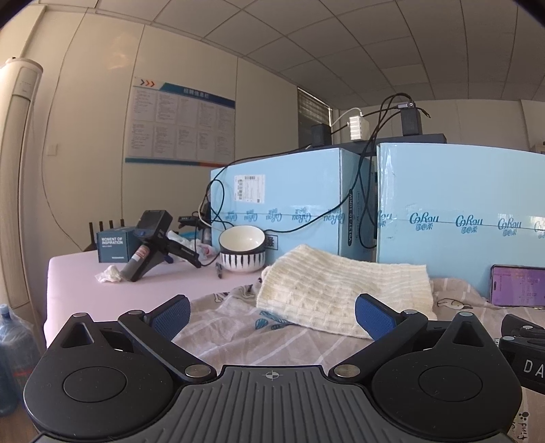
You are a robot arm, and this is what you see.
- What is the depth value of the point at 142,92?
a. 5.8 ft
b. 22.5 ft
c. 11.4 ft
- a
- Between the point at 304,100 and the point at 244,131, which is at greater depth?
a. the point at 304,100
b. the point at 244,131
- a
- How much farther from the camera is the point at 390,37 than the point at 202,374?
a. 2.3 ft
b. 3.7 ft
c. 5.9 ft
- c
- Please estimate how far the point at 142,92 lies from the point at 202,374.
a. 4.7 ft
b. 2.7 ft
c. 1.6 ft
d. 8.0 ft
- d
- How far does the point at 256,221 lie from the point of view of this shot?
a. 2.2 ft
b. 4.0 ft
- a
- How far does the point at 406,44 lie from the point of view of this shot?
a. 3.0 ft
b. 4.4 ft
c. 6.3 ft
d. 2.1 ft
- c
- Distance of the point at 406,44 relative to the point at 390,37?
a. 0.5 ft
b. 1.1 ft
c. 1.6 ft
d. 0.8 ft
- d
